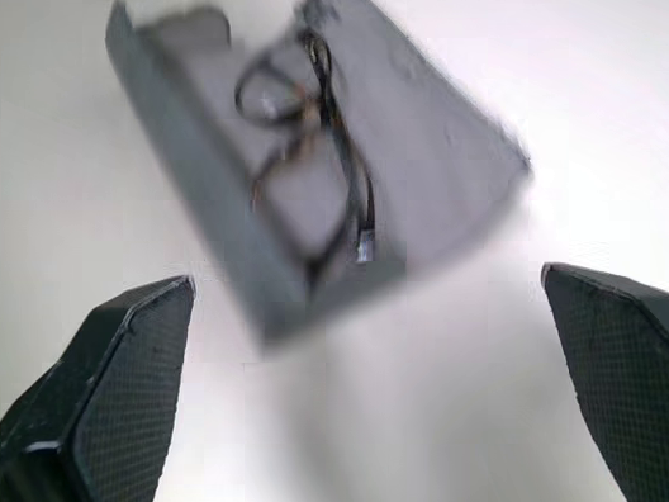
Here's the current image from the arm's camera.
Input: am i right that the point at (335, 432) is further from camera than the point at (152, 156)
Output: No.
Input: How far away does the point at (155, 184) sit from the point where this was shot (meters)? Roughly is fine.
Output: Seen from the camera, the point at (155, 184) lies at a depth of 0.20 m.
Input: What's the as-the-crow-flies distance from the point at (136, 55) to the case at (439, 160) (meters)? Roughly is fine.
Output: The Euclidean distance from the point at (136, 55) to the case at (439, 160) measures 0.13 m.
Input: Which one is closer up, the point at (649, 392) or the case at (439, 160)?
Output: Between the point at (649, 392) and the case at (439, 160), the one closer to the camera is the point at (649, 392).
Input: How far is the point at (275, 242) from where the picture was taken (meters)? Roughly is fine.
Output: The photo places the point at (275, 242) at a depth of 0.15 m.
